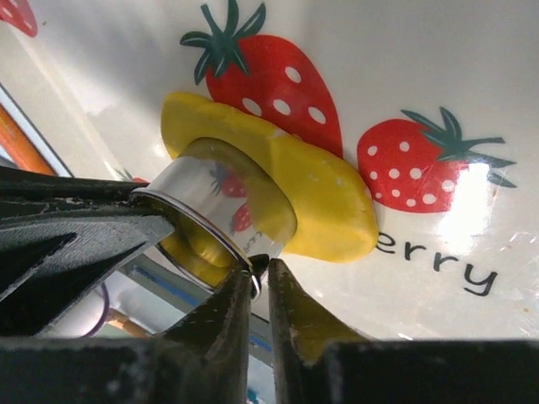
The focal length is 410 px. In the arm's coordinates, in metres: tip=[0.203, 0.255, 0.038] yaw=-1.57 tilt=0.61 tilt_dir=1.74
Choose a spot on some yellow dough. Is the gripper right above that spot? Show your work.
Yellow dough: pixel (321, 184)
Going straight down, the gripper lands at: (281, 238)
Error right in the image ≈ 0.010 m
Error up in the image ≈ 0.033 m
Image right, in the arm's axes = (cos(yaw), sin(yaw)) = (cos(-1.57), sin(-1.57)) = (0.001, -1.000)
Image up, in the arm's axes = (-sin(yaw), cos(yaw)) = (1.000, 0.001)
Move = error right × image right + error up × image up = 0.010 × (0.001, -1.000) + 0.033 × (1.000, 0.001) = (0.033, -0.010) m
Goal = tip + move = (0.203, 0.255) + (0.033, -0.010) = (0.236, 0.245) m
Distance to move = √(0.033² + (-0.010)²) = 0.034 m
Lined up (within 0.02 m)? 0.034 ≥ 0.02, so no
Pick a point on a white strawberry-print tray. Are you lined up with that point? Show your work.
White strawberry-print tray: pixel (480, 94)
Going straight down, the gripper lands at: (281, 238)
Error right in the image ≈ 0.039 m
Error up in the image ≈ 0.079 m
Image right, in the arm's axes = (cos(yaw), sin(yaw)) = (cos(-1.57), sin(-1.57)) = (0.001, -1.000)
Image up, in the arm's axes = (-sin(yaw), cos(yaw)) = (1.000, 0.001)
Move = error right × image right + error up × image up = 0.039 × (0.001, -1.000) + 0.079 × (1.000, 0.001) = (0.079, -0.039) m
Goal = tip + move = (0.203, 0.255) + (0.079, -0.039) = (0.282, 0.216) m
Distance to move = √(0.079² + (-0.039)²) = 0.088 m
Lined up (within 0.02 m)? 0.088 ≥ 0.02, so no
